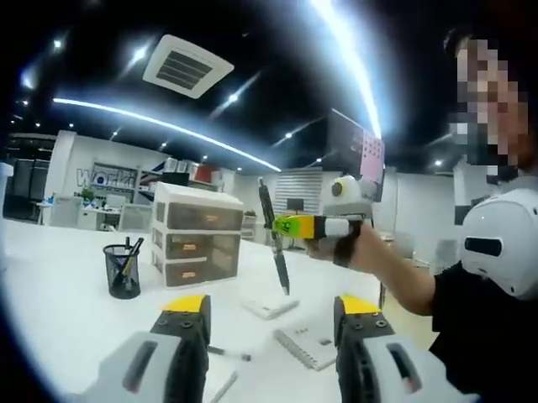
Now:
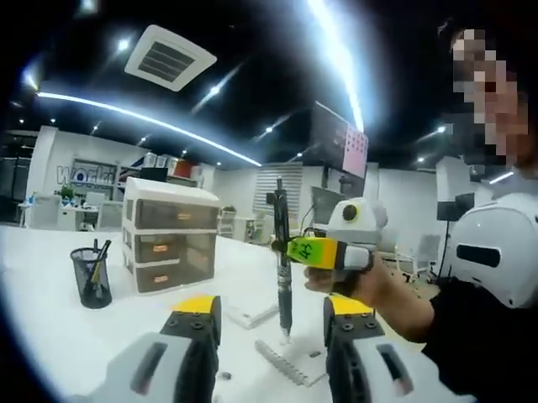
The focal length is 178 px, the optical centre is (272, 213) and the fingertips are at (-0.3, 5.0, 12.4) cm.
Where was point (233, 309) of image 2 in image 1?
[253, 303]
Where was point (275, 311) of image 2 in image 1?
[292, 305]
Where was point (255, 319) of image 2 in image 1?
[274, 311]
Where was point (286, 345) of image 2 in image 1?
[300, 333]
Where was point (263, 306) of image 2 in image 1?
[281, 301]
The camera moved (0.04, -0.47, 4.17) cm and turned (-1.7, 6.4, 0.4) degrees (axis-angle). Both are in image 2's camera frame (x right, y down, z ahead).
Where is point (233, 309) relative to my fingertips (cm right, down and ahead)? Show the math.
In image 1: (253, 303)
Lens distortion: too large to triangulate
Estimated depth ≈ 30.8 cm
Right of the camera ≈ -7.8 cm
Down from the camera ≈ 19.0 cm
Offset = (right, down, depth) − fingertips = (-7.8, 19.0, 30.8) − (-0.3, 5.0, 12.4) = (-7.5, 14.0, 18.4) cm
Between the fingers? no
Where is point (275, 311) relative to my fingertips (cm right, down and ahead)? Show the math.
In image 1: (292, 305)
Lens distortion: too large to triangulate
Estimated depth ≈ 32.1 cm
Right of the camera ≈ 0.5 cm
Down from the camera ≈ 20.0 cm
Offset = (right, down, depth) − fingertips = (0.5, 20.0, 32.1) − (-0.3, 5.0, 12.4) = (0.8, 15.0, 19.7) cm
Between the fingers? no
